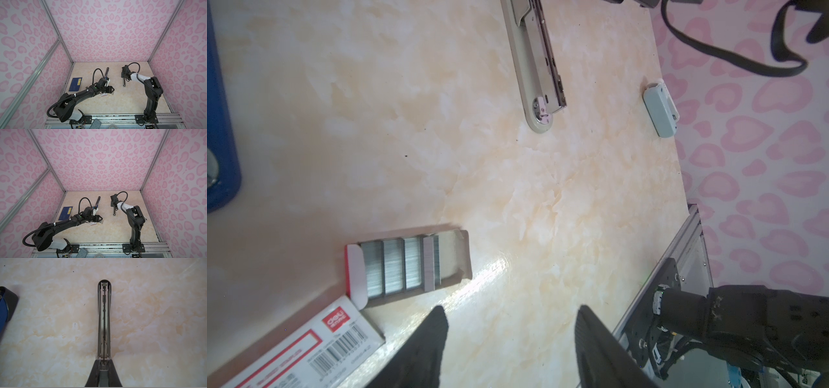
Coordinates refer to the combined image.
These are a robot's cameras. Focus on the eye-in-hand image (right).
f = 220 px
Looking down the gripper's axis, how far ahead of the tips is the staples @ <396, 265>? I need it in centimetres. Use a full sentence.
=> Ignoring sideways offset, the staples @ <396, 265> is ahead of the fingertips along the tool axis by 5.4 centimetres.
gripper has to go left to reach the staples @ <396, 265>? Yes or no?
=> Yes.
